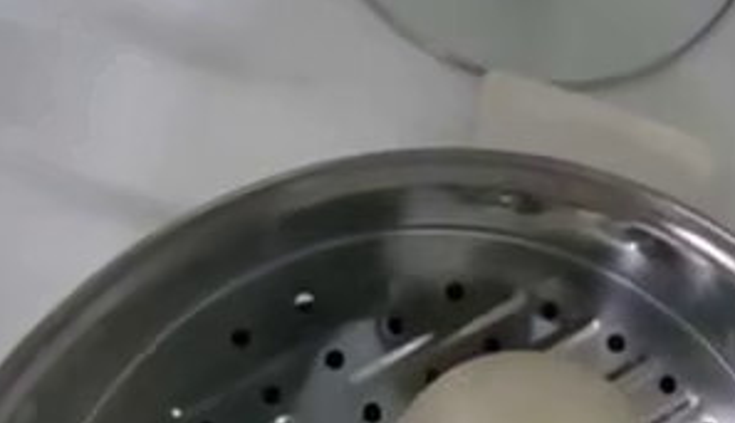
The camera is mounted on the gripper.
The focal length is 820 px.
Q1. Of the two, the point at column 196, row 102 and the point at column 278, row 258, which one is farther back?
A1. the point at column 196, row 102

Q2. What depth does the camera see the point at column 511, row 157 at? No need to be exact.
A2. 0.24m

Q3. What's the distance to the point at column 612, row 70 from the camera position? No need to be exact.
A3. 0.50m

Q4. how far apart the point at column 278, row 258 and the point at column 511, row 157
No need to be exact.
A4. 0.09m

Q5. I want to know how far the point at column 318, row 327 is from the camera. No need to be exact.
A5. 0.29m

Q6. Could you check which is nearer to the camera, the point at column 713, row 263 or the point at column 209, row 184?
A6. the point at column 713, row 263

